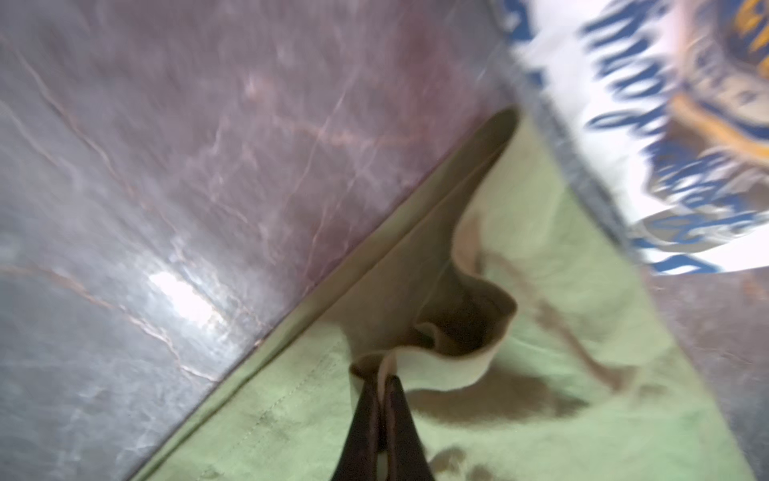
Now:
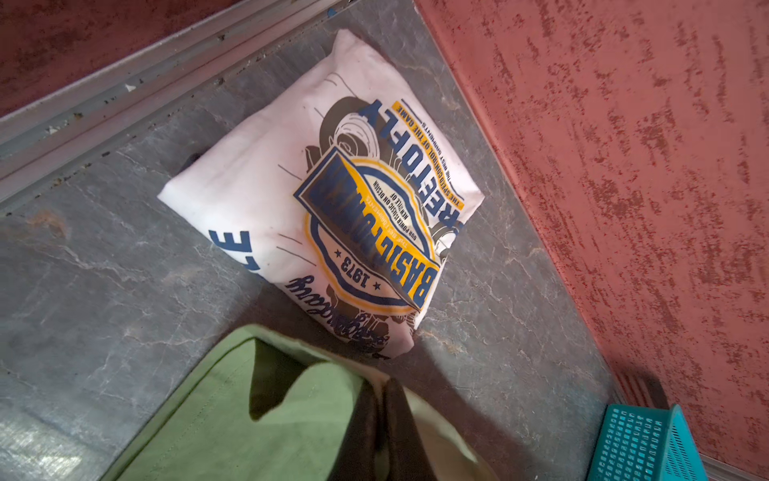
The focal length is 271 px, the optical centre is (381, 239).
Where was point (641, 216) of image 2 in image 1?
out of view
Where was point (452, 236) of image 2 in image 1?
out of view
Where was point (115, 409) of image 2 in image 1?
[234, 238]
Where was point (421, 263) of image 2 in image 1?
out of view
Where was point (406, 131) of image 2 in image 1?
out of view
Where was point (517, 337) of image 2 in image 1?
out of view
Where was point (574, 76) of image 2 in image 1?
out of view
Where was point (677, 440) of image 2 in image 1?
out of view
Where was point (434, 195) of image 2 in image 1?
out of view
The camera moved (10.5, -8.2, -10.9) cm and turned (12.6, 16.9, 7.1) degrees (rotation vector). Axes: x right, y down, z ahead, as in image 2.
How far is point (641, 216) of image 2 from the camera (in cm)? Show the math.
Match in image 1: out of view, so can't triangulate
Estimated depth ~ 37.3 cm
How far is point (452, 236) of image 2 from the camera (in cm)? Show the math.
Match in image 1: out of view, so can't triangulate
Estimated depth ~ 31.1 cm
